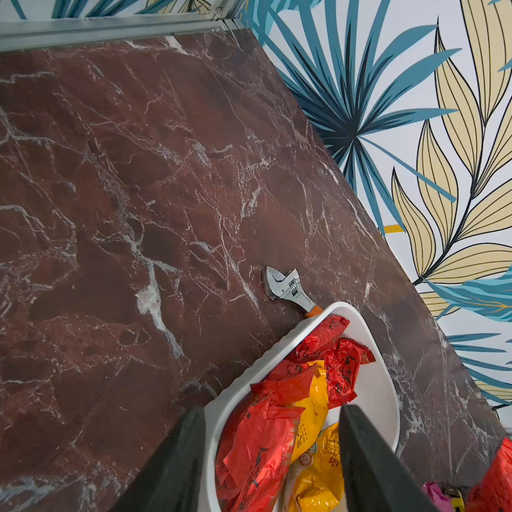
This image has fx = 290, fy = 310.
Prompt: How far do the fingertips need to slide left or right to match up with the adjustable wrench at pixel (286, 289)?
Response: right: 1.8 cm

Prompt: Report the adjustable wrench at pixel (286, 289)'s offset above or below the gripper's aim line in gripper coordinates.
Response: down: 10.7 cm

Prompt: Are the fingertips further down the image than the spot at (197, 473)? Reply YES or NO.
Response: NO

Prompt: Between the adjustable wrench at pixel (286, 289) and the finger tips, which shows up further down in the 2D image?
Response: the finger tips

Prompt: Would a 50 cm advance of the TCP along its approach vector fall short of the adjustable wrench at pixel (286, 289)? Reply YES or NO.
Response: NO

